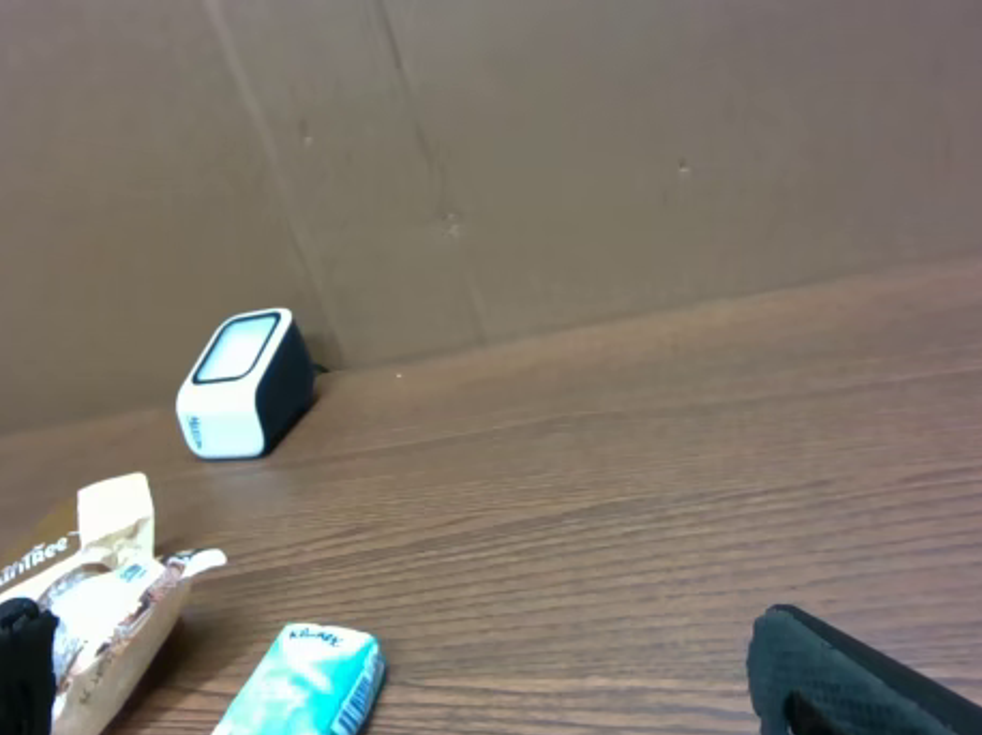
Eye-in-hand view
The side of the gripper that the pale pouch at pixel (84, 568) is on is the left.
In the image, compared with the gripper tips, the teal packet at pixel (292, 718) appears lower.
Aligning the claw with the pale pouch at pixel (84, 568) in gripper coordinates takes 0.194 m left and 0.192 m down.
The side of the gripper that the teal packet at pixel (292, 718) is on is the left.
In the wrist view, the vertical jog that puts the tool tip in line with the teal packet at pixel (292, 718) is 0.181 m down.
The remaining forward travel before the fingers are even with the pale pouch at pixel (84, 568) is 0.245 m.
